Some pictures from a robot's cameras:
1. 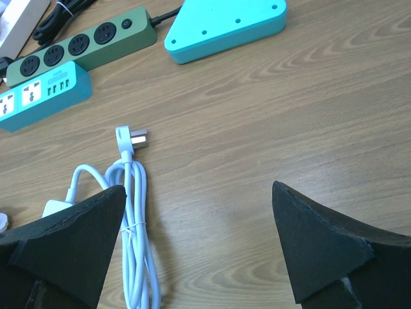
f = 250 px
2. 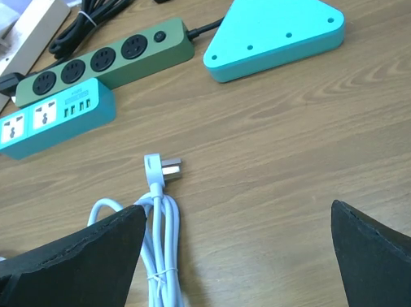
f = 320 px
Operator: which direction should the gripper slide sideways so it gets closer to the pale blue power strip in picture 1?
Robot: left
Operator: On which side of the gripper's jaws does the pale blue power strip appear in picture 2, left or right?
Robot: left
